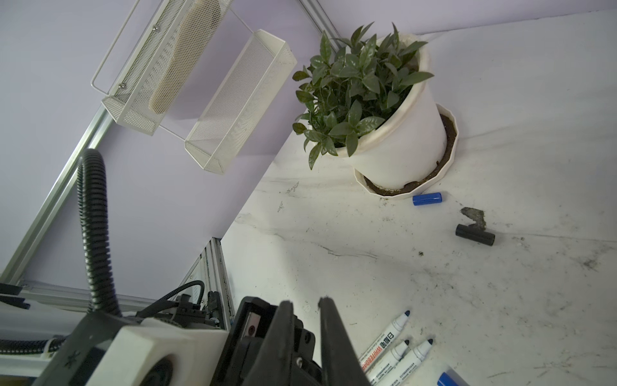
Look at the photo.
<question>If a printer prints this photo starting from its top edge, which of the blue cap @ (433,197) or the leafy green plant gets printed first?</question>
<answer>the leafy green plant</answer>
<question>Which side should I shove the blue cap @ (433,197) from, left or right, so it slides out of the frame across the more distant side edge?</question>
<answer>right</answer>
